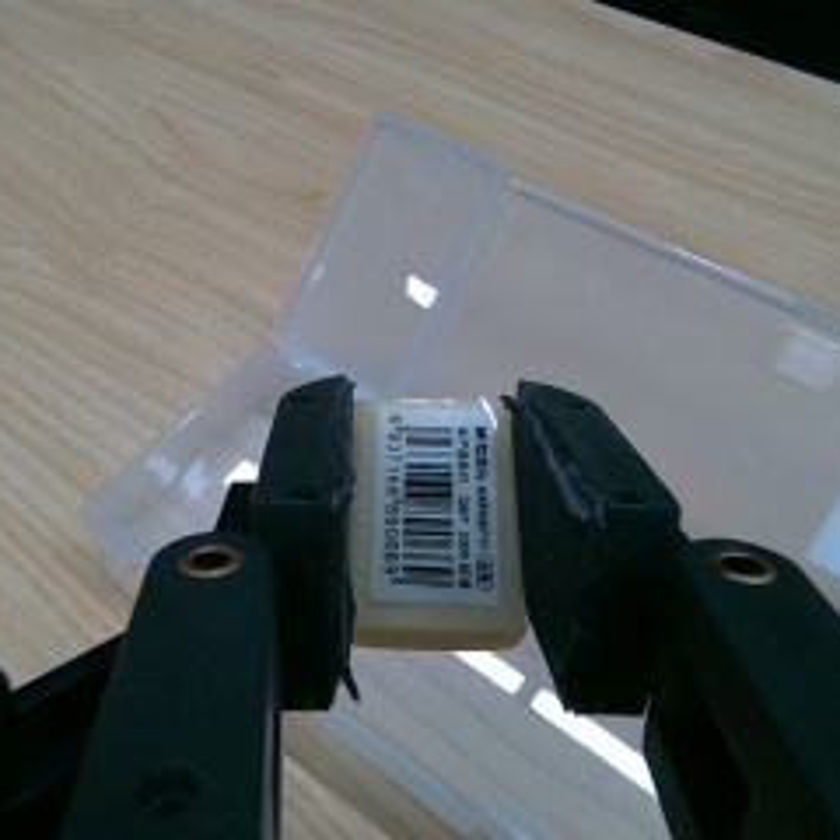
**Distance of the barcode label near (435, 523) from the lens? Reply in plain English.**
9.5 cm or so.

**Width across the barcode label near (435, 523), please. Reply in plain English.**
1.5 cm

